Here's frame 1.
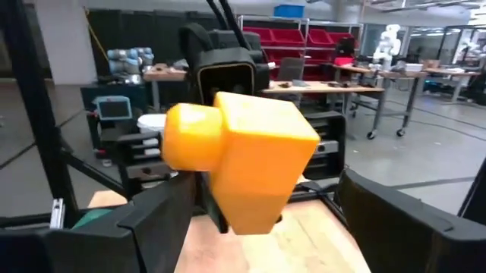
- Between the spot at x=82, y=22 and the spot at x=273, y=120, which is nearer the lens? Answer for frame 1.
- the spot at x=273, y=120
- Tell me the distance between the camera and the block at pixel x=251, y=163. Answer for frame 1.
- roughly 0.1 meters
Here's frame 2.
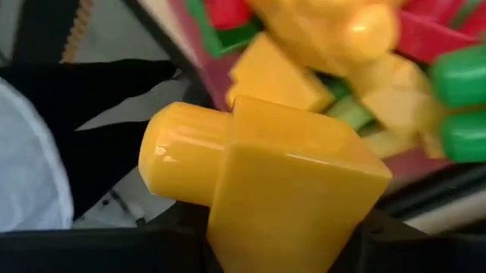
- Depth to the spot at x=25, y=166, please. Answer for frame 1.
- roughly 2.4 meters
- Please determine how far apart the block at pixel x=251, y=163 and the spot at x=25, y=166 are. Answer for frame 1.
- roughly 3.1 meters
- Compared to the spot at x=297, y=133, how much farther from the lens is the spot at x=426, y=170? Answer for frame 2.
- roughly 0.1 meters
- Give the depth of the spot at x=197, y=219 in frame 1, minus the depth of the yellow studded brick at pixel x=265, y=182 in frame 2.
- 0.6 meters
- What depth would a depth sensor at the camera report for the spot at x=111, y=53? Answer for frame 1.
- roughly 2.4 meters
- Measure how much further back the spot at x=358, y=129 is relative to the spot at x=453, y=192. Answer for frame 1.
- roughly 1.6 meters
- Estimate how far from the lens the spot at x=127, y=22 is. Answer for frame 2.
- roughly 1.3 meters
